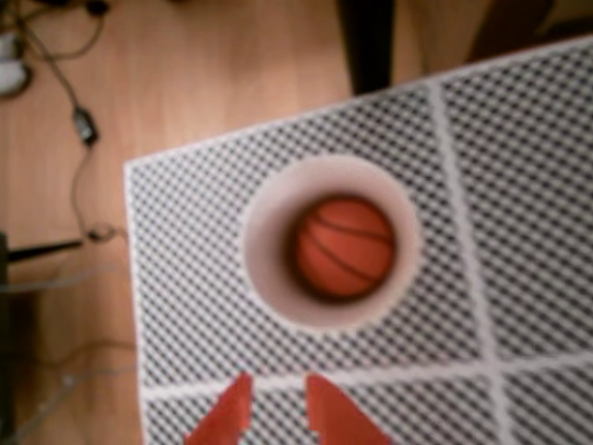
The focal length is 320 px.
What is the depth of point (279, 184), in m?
0.184
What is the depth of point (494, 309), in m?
0.229
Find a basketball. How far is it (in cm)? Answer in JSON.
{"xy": [345, 245], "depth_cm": 19.3}
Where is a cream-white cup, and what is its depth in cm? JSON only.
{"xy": [270, 269], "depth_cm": 19.5}
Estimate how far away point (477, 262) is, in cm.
23.4
